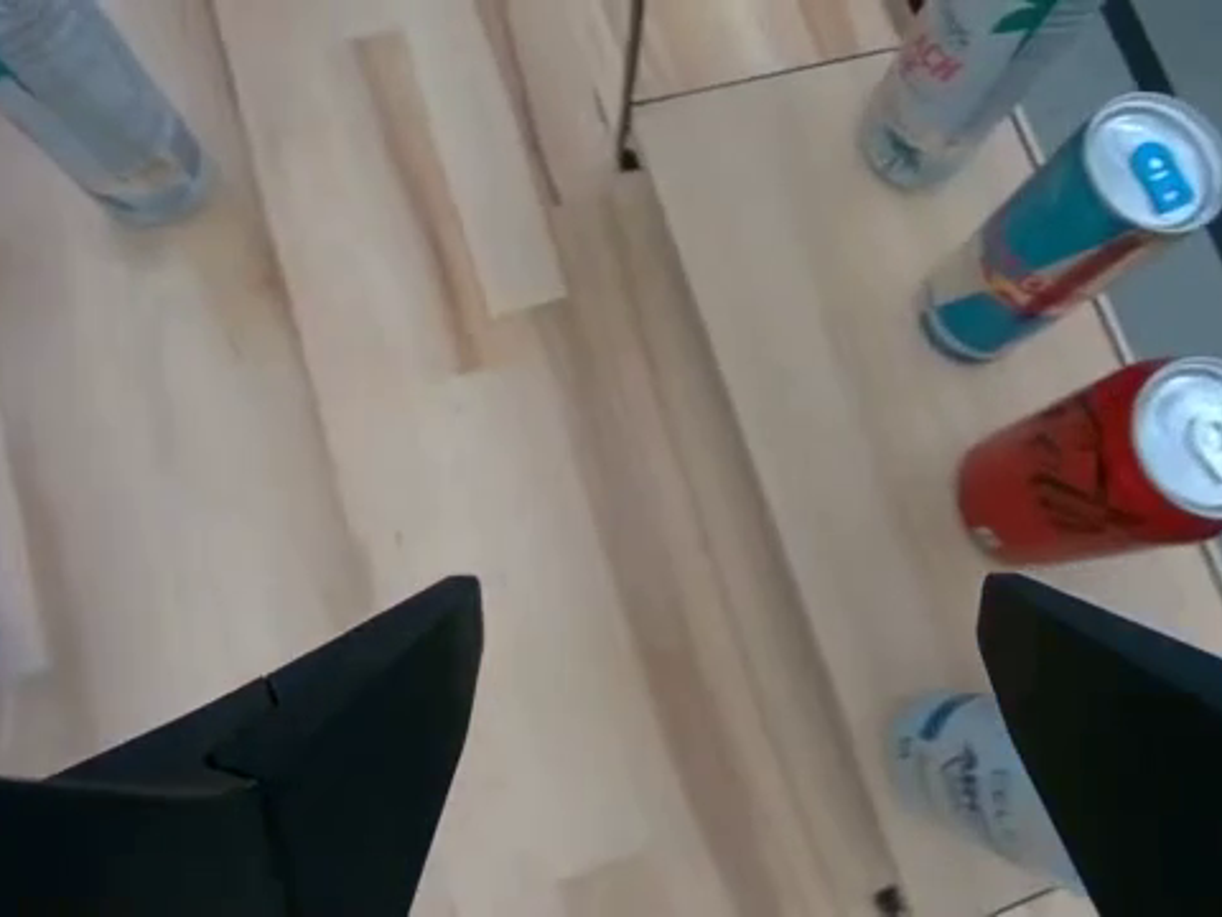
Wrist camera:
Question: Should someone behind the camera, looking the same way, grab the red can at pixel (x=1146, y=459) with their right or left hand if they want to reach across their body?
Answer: left

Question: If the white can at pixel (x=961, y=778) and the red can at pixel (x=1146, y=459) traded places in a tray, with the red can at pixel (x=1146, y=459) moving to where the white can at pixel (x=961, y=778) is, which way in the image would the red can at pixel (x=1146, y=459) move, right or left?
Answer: left

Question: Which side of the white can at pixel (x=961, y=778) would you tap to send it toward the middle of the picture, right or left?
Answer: right

